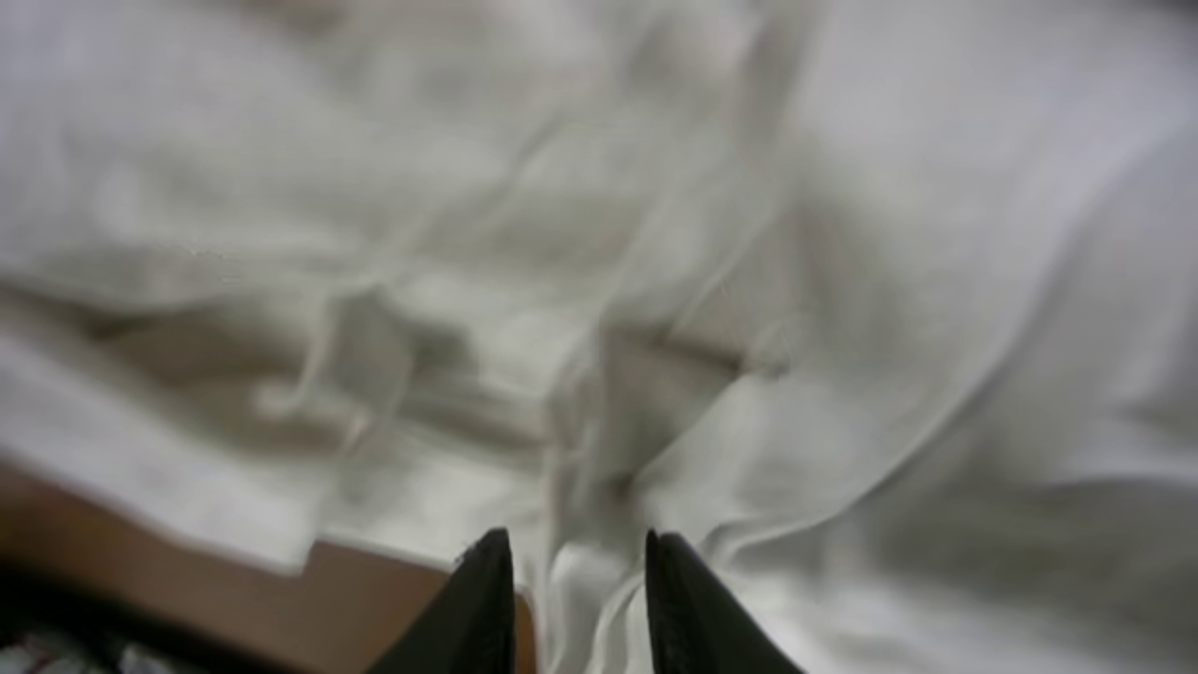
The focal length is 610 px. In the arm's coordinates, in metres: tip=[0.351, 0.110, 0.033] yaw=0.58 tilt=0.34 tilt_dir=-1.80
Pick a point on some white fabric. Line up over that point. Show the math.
White fabric: at (581, 272)
Spot straight below the gripper: (637, 404)
Gap right in the image ≈ -0.012 m
Gap up in the image ≈ 0.028 m
Image right, in the arm's axes = (cos(yaw), sin(yaw)) = (cos(0.58), sin(0.58)) = (0.836, 0.548)
Image up, in the arm's axes = (-sin(yaw), cos(yaw)) = (-0.548, 0.836)
Move = gap right × image right + gap up × image up = -0.012 × (0.836, 0.548) + 0.028 × (-0.548, 0.836) = (-0.025, 0.017) m
Target = tip + move = (0.351, 0.110) + (-0.025, 0.017) = (0.326, 0.127) m
Distance to move = √((-0.025)² + 0.017²) = 0.030 m
Lined up already (within 0.02 m)? 0.030 ≥ 0.02, so no
